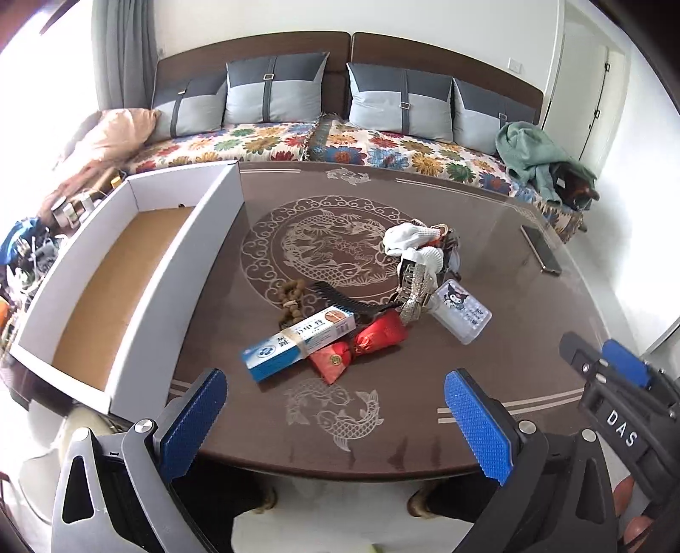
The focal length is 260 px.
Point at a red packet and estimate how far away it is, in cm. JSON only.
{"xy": [331, 360], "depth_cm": 29.9}
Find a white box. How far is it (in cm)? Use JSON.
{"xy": [147, 315], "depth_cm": 23.4}
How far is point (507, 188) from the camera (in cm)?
89.4
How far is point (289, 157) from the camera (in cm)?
90.8
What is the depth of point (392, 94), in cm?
101.0
